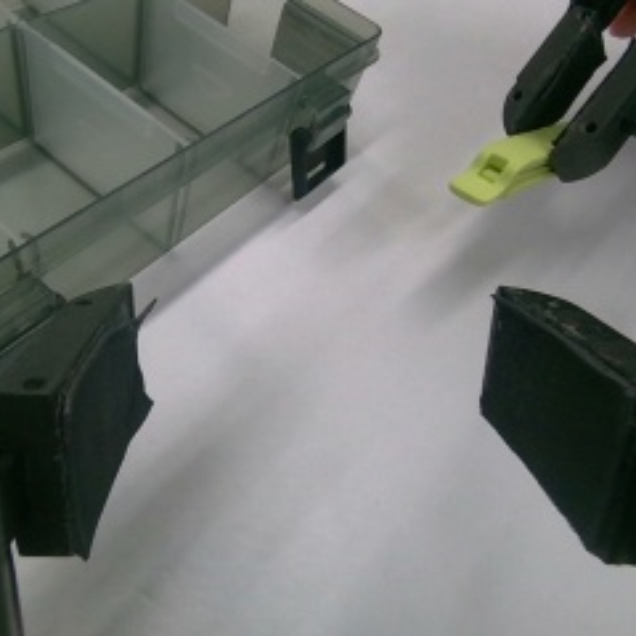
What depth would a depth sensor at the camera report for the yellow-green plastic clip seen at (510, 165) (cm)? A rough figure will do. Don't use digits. Sixteen centimetres.
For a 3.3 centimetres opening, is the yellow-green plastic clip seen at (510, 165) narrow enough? Yes.
